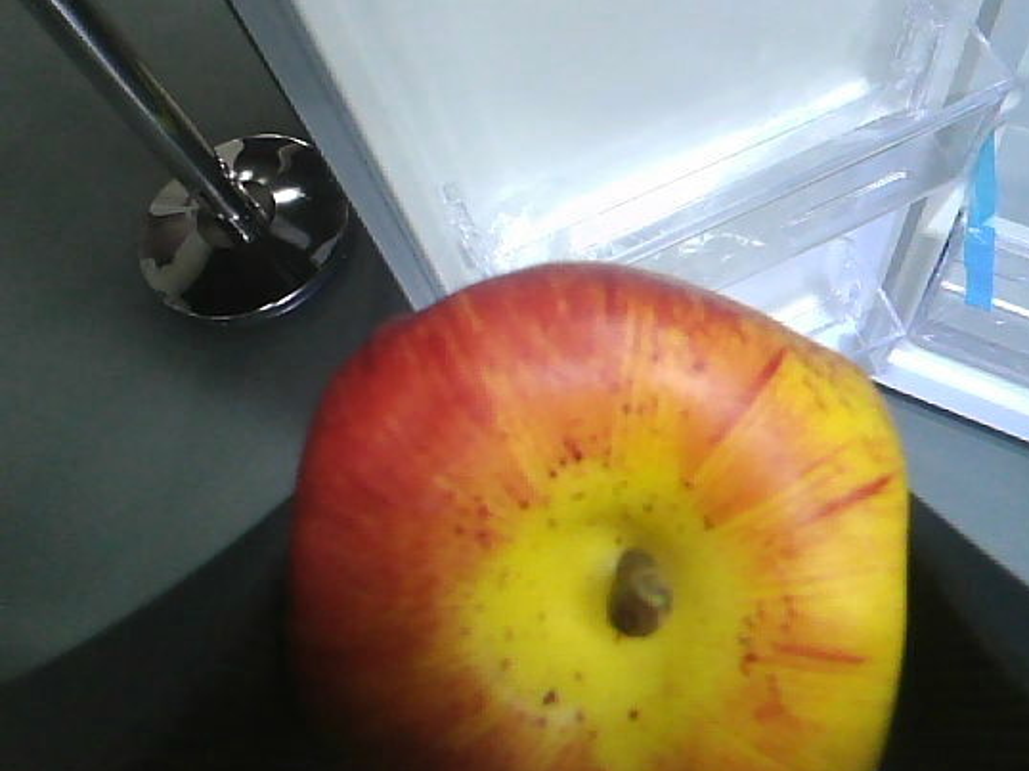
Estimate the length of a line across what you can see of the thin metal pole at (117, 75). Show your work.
Actual size: about 5.3 cm
Edges: (100, 90), (137, 59)
Size in the image = sqrt((137 - 100)^2 + (90 - 59)^2) = 48 px
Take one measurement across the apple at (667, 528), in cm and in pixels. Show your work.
Actual size: about 6.0 cm
Edges: (293, 528), (905, 528)
Size in the image = 905 - 293 = 612 px
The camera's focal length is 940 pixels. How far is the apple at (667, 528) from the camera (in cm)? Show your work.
Depth = focal length * actual size / size in the image = 940 * 6.0 / 612 = 9.2 cm
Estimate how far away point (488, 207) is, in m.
0.461
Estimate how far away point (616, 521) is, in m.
0.090
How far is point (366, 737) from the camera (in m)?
0.086
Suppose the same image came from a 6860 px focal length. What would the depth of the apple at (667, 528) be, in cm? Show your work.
Depth = focal length * actual size / size in the image = 6860 * 6.0 / 612 = 67.3 cm
